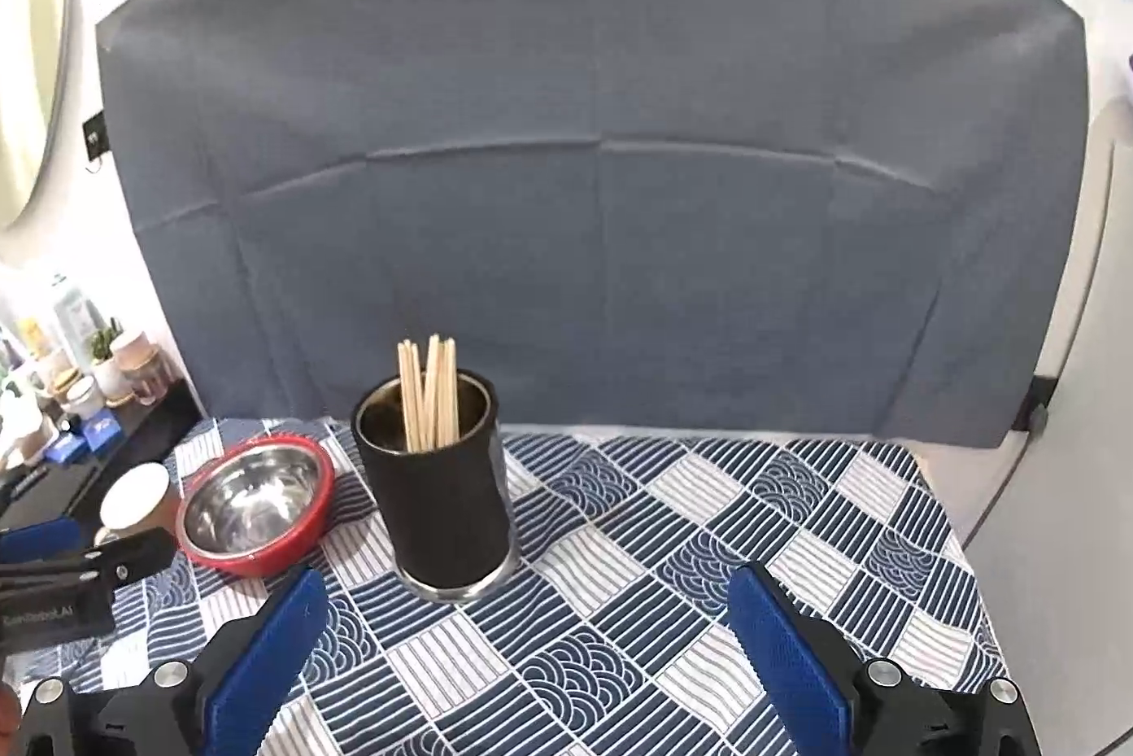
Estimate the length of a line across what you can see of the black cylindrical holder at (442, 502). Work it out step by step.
Actual size: about 9.7 cm
Edges: (375, 497), (505, 479)
Size in pixels = sqrt((505 - 375)^2 + (497 - 479)^2) = 131 px
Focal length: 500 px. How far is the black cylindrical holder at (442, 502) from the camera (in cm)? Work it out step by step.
Depth = focal length * actual size / size in pixels = 500 * 9.7 / 131 = 37.0 cm
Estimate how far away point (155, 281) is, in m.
0.523
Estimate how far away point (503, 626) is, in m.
0.384
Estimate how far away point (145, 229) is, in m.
0.472
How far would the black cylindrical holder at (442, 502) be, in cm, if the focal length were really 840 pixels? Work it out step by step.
Depth = focal length * actual size / size in pixels = 840 * 9.7 / 131 = 62.2 cm
